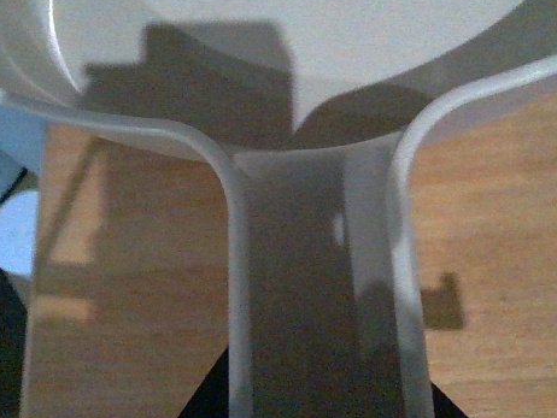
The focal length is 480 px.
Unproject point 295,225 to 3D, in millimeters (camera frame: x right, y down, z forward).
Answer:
(3, 3, 86)

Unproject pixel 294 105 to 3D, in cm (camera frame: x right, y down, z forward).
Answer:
(0.5, -3.2, 15.5)

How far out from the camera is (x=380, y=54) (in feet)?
0.51

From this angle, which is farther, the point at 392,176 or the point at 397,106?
the point at 397,106

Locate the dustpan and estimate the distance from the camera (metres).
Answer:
[364, 21], 0.158 metres

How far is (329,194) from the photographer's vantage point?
8.8cm

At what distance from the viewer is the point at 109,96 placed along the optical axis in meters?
0.16

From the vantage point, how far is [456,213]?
19.2 centimetres

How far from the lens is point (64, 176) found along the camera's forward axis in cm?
22.2

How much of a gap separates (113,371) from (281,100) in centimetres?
12.5

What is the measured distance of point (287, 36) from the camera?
161mm

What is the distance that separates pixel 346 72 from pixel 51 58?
10.0 cm

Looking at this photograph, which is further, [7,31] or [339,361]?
[7,31]

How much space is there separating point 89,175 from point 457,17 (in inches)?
6.41

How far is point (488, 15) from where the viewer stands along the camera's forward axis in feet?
0.50

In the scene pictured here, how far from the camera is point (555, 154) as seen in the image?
0.20 meters

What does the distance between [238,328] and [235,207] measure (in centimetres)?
1.9

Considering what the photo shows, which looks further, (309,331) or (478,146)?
(478,146)
